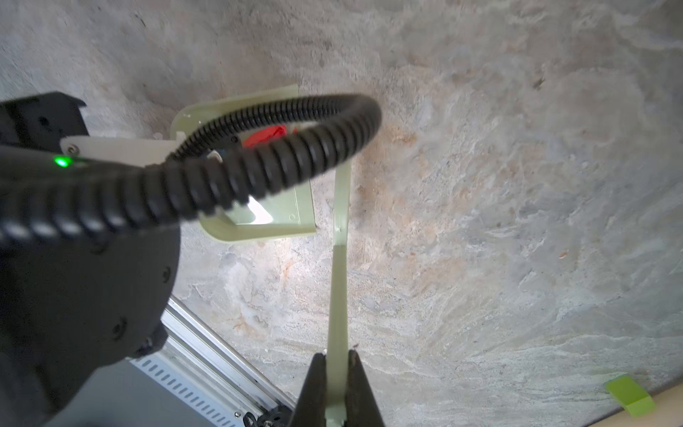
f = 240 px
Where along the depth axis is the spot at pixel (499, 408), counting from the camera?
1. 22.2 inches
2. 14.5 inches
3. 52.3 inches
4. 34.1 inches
2. 14.5 inches
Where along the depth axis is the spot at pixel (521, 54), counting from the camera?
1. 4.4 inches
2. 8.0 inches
2. 8.0 inches
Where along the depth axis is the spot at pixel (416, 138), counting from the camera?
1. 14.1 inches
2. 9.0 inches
2. 9.0 inches
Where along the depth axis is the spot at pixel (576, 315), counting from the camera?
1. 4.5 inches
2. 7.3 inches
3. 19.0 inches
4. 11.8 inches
4. 11.8 inches
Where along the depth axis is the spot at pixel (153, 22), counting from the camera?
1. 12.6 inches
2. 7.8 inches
2. 7.8 inches
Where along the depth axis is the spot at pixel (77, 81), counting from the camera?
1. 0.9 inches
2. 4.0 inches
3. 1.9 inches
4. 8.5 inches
4. 8.5 inches
